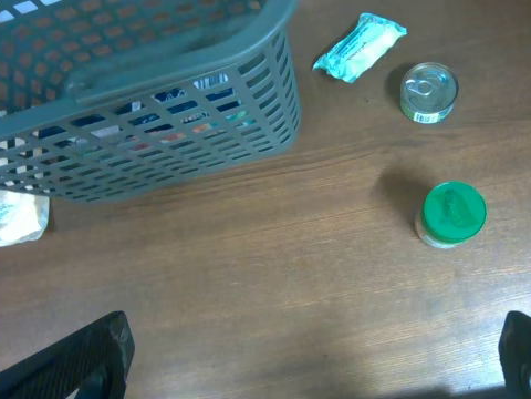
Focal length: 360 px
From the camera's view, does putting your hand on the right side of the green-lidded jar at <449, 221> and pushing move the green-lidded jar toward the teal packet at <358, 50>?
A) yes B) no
A)

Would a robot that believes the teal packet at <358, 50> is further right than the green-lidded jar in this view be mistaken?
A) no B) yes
B)

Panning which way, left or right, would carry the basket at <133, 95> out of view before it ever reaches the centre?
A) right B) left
A)

